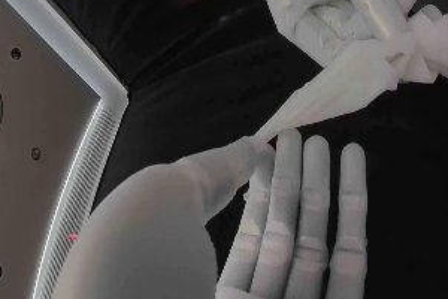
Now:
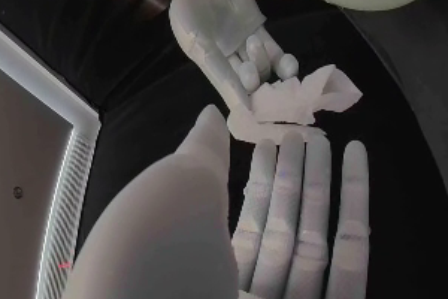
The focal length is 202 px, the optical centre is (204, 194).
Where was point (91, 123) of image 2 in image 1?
[119, 99]
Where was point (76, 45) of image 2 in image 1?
[113, 16]
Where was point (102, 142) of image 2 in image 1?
[128, 120]
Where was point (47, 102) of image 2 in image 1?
[76, 69]
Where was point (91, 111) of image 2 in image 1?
[120, 87]
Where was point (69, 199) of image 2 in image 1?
[87, 171]
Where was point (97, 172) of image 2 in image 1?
[120, 149]
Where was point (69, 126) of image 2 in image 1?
[96, 97]
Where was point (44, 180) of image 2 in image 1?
[63, 147]
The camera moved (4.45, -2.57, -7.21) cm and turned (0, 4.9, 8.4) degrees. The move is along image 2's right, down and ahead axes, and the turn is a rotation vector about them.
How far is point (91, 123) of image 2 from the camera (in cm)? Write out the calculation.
In image 1: (119, 99)
Lens distortion: too large to triangulate
Estimated depth ≈ 146.7 cm
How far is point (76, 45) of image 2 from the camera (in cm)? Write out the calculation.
In image 1: (113, 16)
Lens distortion: too large to triangulate
Estimated depth ≈ 105.5 cm
